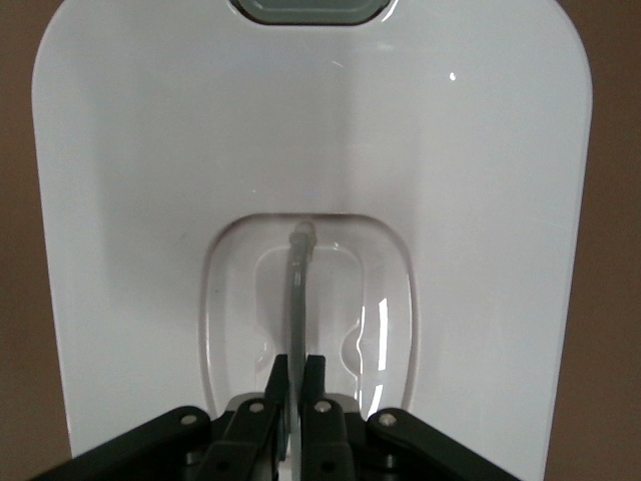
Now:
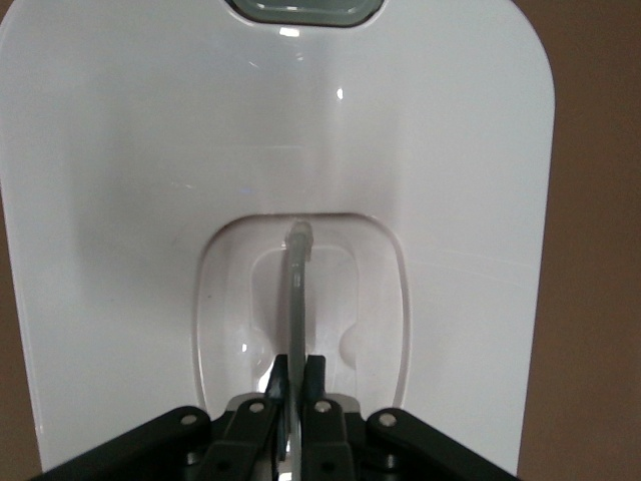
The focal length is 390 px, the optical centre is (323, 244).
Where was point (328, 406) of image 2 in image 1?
on the gripper
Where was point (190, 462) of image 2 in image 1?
on the gripper
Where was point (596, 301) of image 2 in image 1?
out of view
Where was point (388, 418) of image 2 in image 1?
on the gripper
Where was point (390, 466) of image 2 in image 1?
on the gripper
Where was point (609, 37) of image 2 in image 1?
out of view
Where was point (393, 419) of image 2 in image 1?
on the gripper
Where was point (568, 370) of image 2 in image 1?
out of view
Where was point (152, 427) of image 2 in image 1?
on the gripper
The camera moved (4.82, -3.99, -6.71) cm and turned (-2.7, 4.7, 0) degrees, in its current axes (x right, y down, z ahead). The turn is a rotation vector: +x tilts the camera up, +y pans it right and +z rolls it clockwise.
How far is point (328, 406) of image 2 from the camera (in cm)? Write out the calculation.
Match in image 1: it moves with the camera, so can't triangulate
Depth by eye ≈ 11.8 cm
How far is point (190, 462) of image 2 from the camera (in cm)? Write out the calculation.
Match in image 1: it moves with the camera, so can't triangulate
Depth by eye ≈ 10.7 cm
